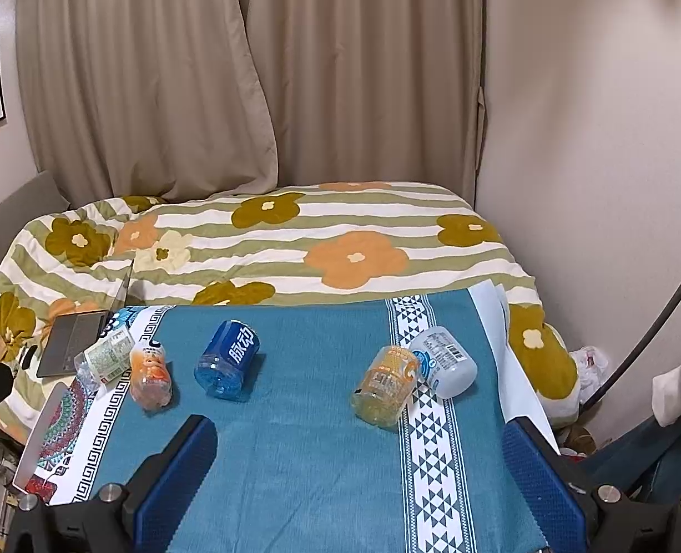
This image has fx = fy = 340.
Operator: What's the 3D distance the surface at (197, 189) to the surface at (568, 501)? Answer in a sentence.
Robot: The straight-line distance between the surface at (197, 189) and the surface at (568, 501) is 1.70 m.
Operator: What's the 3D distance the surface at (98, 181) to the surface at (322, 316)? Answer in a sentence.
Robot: The straight-line distance between the surface at (98, 181) and the surface at (322, 316) is 1.56 m.
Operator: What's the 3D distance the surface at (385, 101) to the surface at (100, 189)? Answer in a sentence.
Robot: The straight-line distance between the surface at (385, 101) and the surface at (100, 189) is 1.44 m.
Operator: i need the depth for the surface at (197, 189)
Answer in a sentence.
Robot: Along the camera's viewing axis, the surface at (197, 189) is 1.51 m out.
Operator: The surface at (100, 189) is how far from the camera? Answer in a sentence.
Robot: The distance from the camera to the surface at (100, 189) is 1.38 m.
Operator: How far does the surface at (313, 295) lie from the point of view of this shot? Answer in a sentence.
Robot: The surface at (313, 295) lies at roughly 0.87 m from the camera.
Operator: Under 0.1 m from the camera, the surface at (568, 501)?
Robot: Yes
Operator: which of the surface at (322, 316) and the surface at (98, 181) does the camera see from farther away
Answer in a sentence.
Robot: Of the surface at (322, 316) and the surface at (98, 181), the camera is farther from the surface at (98, 181).
